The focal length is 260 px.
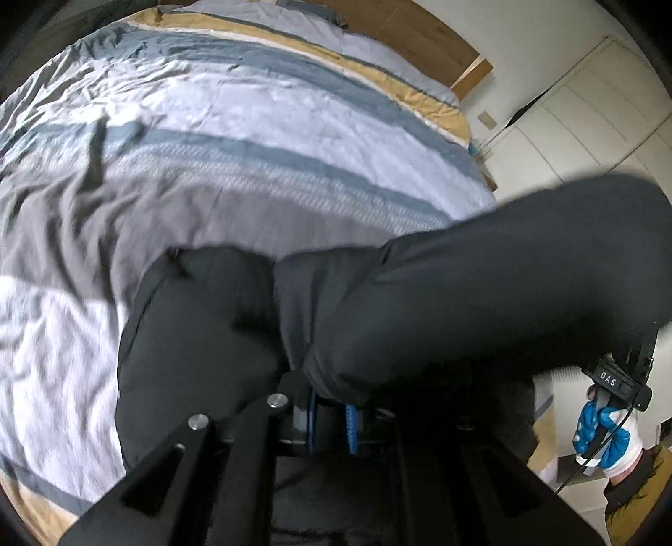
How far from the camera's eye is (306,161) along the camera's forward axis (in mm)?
370

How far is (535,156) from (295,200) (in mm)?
1846

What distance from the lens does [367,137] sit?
513mm

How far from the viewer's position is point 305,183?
34.5 centimetres

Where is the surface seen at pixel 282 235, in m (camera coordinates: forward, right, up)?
(0.291, -0.060, 0.055)

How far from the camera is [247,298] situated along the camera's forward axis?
0.155 m

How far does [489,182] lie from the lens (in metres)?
1.479

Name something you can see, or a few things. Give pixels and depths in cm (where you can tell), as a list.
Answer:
- striped duvet [261, 139]: 34.7 cm
- black garment [482, 294]

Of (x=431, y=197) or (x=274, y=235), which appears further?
(x=431, y=197)

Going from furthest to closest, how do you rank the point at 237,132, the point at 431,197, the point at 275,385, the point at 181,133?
the point at 431,197
the point at 237,132
the point at 181,133
the point at 275,385

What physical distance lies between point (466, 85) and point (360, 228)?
63.37 inches

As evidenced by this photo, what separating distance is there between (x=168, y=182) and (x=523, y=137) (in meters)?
2.119

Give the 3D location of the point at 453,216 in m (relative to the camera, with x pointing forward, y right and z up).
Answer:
(0.535, 0.274, 0.152)

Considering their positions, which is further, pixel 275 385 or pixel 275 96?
pixel 275 96

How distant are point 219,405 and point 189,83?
0.551 metres

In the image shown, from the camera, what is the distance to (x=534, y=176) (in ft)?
4.038

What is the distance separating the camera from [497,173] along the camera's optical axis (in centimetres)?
151.9

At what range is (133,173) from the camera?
0.225 meters
